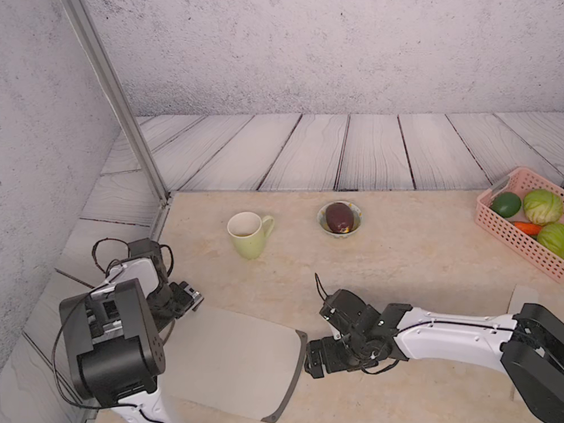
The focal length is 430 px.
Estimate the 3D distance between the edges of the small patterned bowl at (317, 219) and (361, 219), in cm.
11.6
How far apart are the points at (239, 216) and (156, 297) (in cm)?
31.1
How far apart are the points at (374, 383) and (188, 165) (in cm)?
77.3
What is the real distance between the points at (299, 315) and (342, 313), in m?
0.310
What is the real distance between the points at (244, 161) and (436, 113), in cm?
53.3
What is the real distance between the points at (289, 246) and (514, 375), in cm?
72.6
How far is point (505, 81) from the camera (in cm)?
101.1
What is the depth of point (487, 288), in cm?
102.7
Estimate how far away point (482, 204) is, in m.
1.107
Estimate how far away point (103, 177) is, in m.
0.985
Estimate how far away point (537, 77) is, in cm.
100.4
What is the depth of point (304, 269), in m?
1.070
